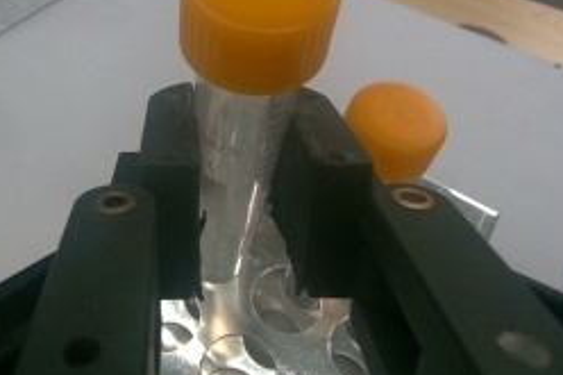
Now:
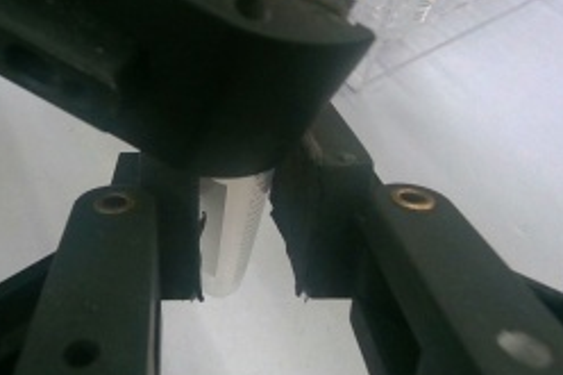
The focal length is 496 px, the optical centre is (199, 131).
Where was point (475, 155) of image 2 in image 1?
[4, 113]
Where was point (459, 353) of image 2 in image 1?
on the gripper
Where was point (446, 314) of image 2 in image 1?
on the gripper
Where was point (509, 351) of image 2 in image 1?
on the gripper
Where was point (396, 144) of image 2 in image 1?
out of view
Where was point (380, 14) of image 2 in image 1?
out of view
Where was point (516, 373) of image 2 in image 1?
on the gripper
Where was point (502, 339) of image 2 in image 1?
on the gripper
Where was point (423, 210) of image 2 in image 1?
on the gripper
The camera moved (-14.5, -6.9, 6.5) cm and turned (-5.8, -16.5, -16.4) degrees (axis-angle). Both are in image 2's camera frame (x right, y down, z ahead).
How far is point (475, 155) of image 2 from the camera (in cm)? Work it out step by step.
Same point in image 1: (4, 113)
Lens distortion: small
Without the rotation = (4, 113) rotated by (5.8, 16.5, 16.4) degrees = (172, 33)
Disparity in x = 172 - 475 = -303 px
Pixels from centre = 172 - 199 = -27 px
Depth = (focal length * move right - pixels from centre * move ahead) / disparity = (496 * (-14.5) - (-27) * 6.5) / (-303) = (-7192 - (-175.5)) / (-303) = -7016.5 / (-303) = 23.2 cm
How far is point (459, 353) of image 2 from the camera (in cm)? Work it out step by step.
Same point in image 1: it moves with the camera, so can't triangulate
Depth by eye ~ 5.7 cm
